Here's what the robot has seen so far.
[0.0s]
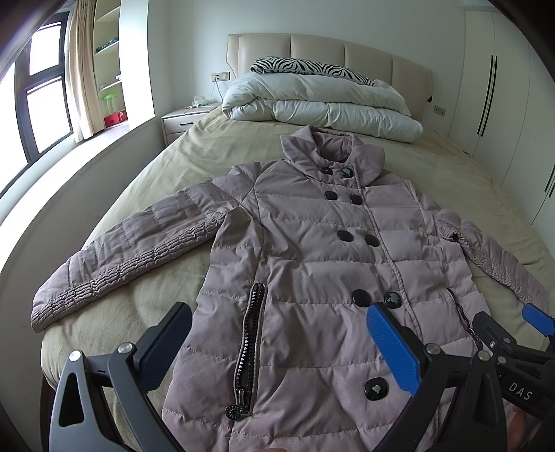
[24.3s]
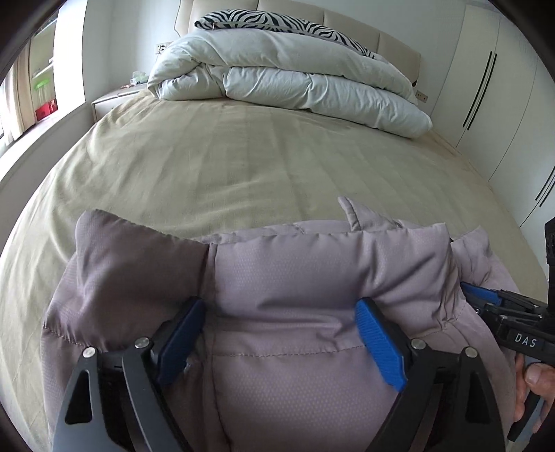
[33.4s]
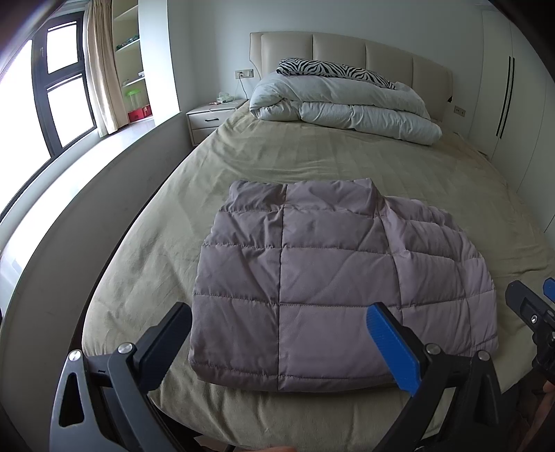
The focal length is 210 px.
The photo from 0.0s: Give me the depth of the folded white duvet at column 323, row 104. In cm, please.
78.9 centimetres

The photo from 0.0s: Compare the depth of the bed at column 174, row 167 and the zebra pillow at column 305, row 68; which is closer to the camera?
the bed

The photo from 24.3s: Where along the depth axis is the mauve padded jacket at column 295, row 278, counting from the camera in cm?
11.9 centimetres

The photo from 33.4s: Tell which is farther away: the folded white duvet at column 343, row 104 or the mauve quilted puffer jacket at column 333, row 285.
the folded white duvet

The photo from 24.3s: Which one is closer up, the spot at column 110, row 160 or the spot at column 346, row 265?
the spot at column 346, row 265

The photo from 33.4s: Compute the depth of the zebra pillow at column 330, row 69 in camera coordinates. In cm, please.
73.2 centimetres

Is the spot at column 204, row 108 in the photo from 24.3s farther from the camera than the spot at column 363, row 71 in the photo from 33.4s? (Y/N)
N

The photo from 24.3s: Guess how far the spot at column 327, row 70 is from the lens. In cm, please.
46.7 centimetres

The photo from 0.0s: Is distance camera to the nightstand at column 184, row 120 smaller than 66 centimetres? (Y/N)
N

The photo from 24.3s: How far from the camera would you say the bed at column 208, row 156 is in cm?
29.1 centimetres

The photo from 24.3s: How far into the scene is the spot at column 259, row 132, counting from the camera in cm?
37.8 centimetres

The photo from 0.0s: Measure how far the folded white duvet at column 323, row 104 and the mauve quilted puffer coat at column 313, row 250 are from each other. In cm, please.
80.0 centimetres

